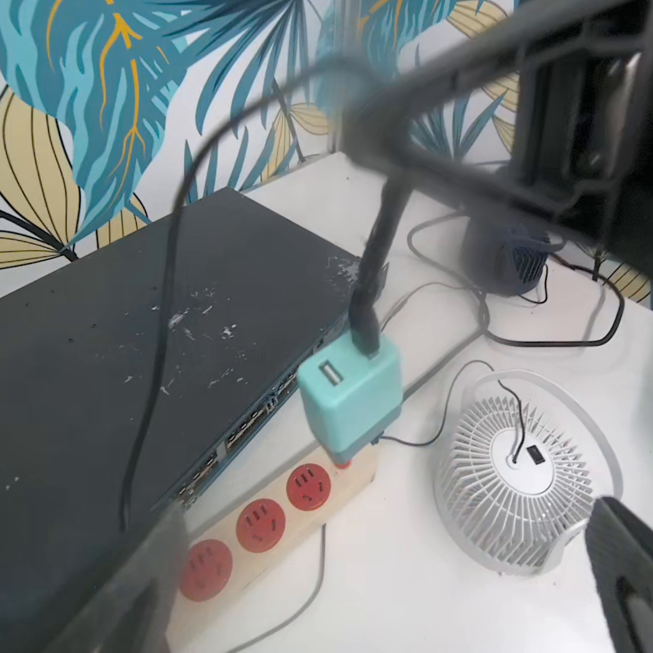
Hey, if the robot just pushed the gripper straight forward, would it end up within 9 mm of the teal charger at [350, 384]?
(A) Yes
(B) No
B

If the goal is to move the gripper toward the power strip at [288, 506], is the correct sideways direction left or right?
(A) right
(B) left
B

Is the teal charger at [350, 384] located up or down from the power strip at [288, 506], as seen in the picture?
(A) down
(B) up
B

The power strip at [288, 506] is fixed in place. Closer to the camera or farther from it: which way does the teal charger at [350, 384] have to go to reach it?
(A) farther
(B) closer
A

